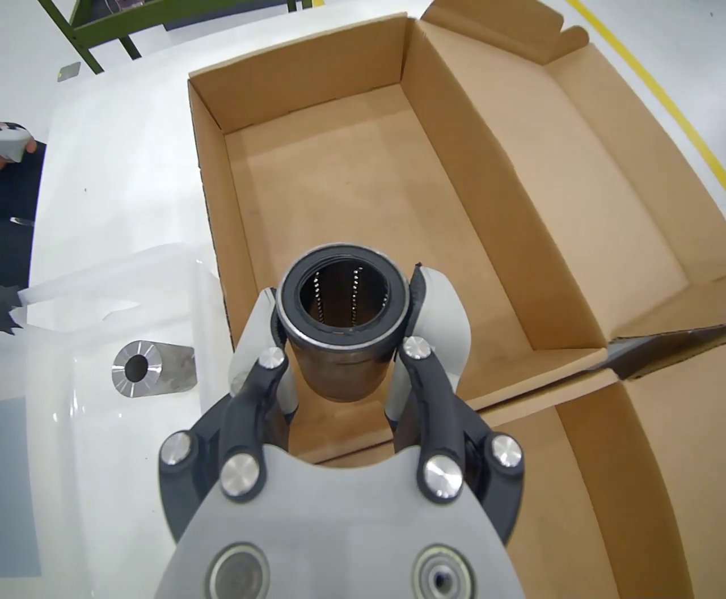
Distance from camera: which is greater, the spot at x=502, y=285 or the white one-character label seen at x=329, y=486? not visible
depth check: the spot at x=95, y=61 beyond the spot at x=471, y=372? yes
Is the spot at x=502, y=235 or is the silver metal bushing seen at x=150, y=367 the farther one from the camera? the spot at x=502, y=235
